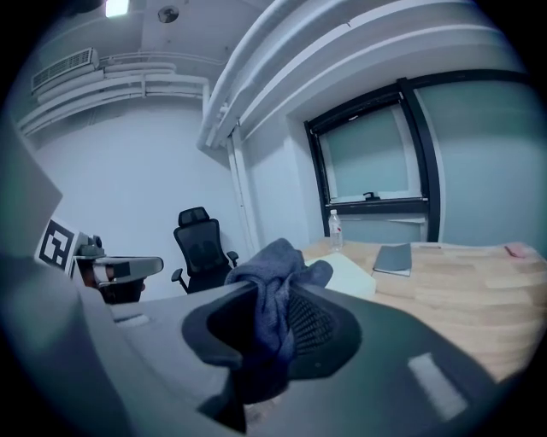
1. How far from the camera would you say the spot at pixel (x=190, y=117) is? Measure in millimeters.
approximately 1394 mm
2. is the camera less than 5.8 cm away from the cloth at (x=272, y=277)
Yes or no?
no
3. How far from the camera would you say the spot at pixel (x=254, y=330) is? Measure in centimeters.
approximately 9.5 cm
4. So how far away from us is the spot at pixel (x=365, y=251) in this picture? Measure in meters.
approximately 0.591 m
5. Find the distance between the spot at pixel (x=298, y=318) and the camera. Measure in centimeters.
approximately 8.2 cm
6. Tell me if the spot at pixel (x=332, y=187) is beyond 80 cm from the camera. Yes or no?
yes
